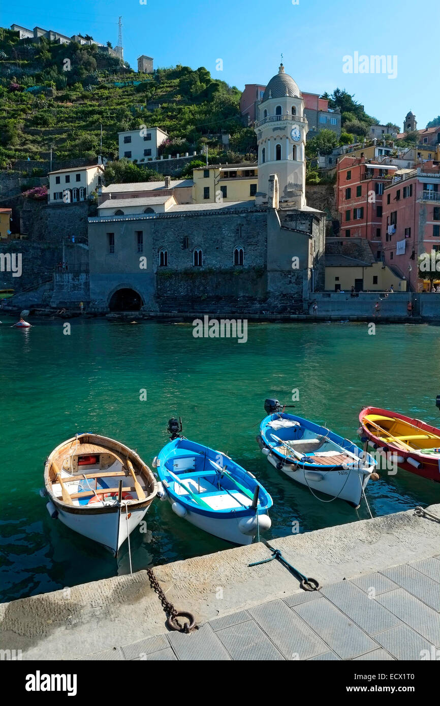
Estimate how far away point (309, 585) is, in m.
5.07
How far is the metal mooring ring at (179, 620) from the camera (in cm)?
454.7
